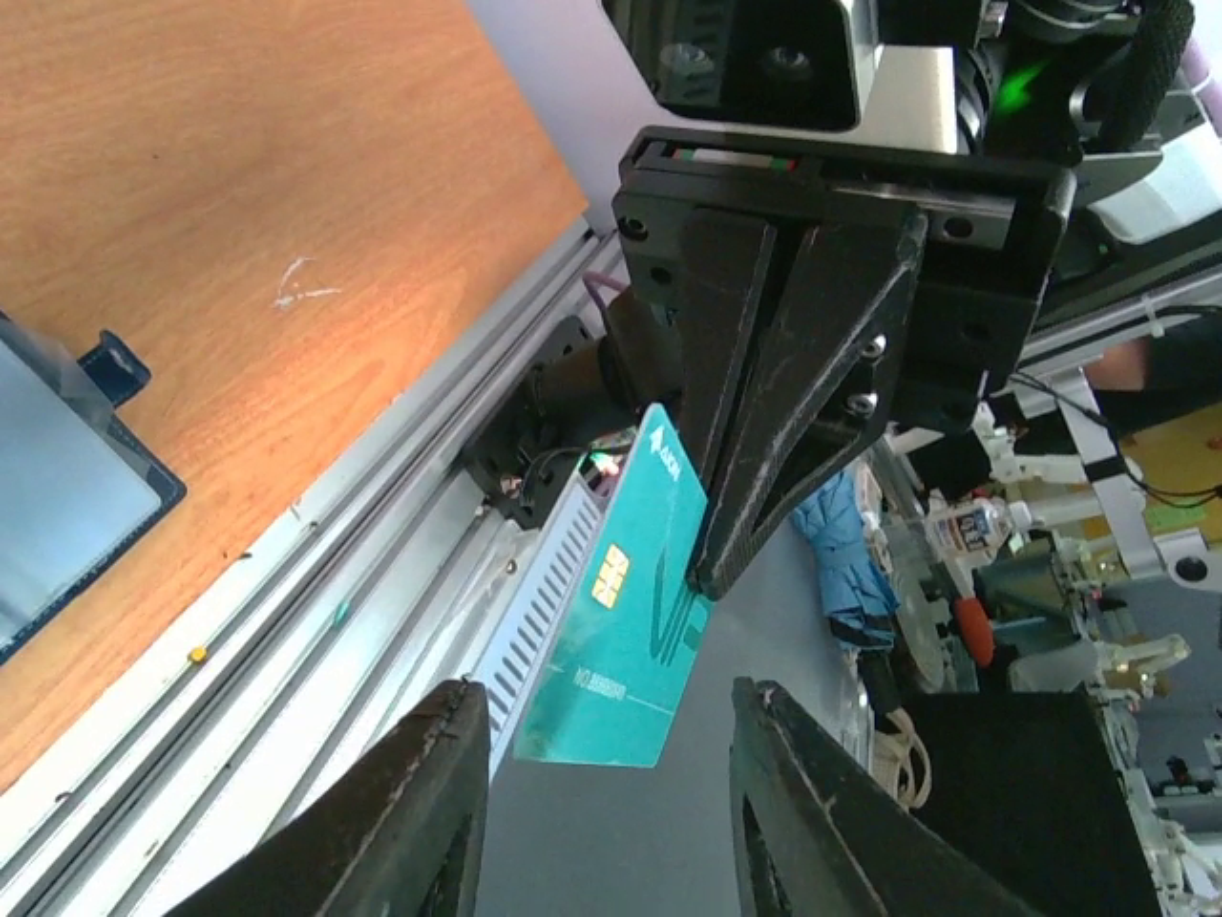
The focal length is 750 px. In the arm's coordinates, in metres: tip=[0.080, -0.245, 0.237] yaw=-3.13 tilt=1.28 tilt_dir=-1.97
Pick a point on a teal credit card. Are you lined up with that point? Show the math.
Teal credit card: pixel (604, 705)
Spot straight below the gripper: (533, 732)
Offset right in the picture ≈ 0.021 m
Offset up in the picture ≈ 0.010 m
Picture right, in the arm's axes = (cos(yaw), sin(yaw)) = (cos(-3.13), sin(-3.13)) = (-1.000, -0.012)
Picture up, in the arm's axes = (-sin(yaw), cos(yaw)) = (0.012, -1.000)
Move = offset right × picture right + offset up × picture up = 0.021 × (-1.000, -0.012) + 0.010 × (0.012, -1.000) = (-0.021, -0.010) m
New position = tip + move = (0.080, -0.245) + (-0.021, -0.010) = (0.059, -0.255) m
Length of the move = √((-0.021)² + (-0.010)²) = 0.023 m
Lined up (within 0.02 m)? 0.023 ≥ 0.02, so no
